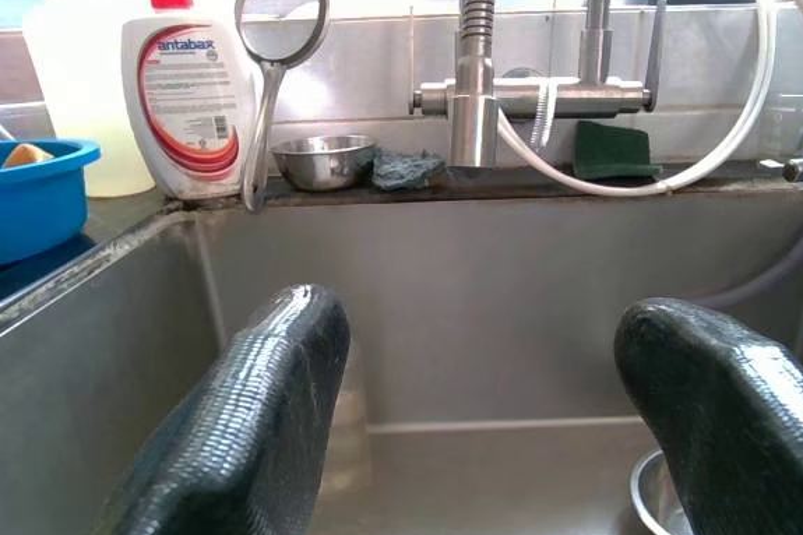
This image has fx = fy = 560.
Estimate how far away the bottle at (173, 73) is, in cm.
39.9
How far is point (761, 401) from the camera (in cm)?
6.4
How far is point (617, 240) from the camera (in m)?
0.458
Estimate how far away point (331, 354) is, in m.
0.092
